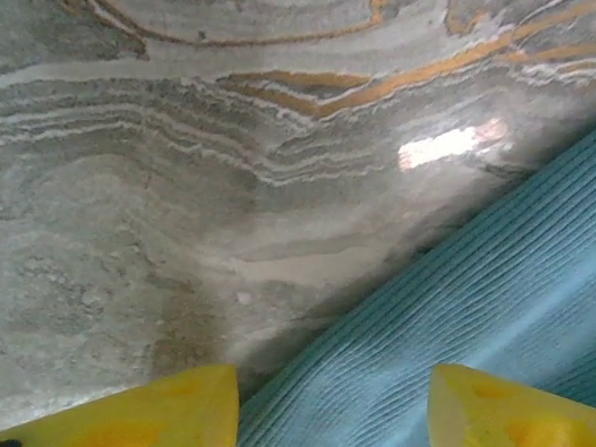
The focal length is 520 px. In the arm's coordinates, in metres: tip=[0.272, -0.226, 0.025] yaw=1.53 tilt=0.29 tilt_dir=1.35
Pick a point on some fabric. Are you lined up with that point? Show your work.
Fabric: pixel (590, 290)
Where the gripper would land: (323, 367)
Offset right in the image ≈ 0.057 m
Offset up in the image ≈ 0.006 m
Image right, in the arm's axes = (cos(yaw), sin(yaw)) = (cos(1.53), sin(1.53)) = (0.041, 0.999)
Image up, in the arm's axes = (-sin(yaw), cos(yaw)) = (-0.999, 0.041)
Move = offset right × image right + offset up × image up = 0.057 × (0.041, 0.999) + 0.006 × (-0.999, 0.041) = (-0.004, 0.057) m
Target = tip + move = (0.272, -0.226) + (-0.004, 0.057) = (0.268, -0.169) m
Length of the move = √((-0.004)² + 0.057²) = 0.057 m
Lined up (within 0.02 m)? 0.057 ≥ 0.02, so no
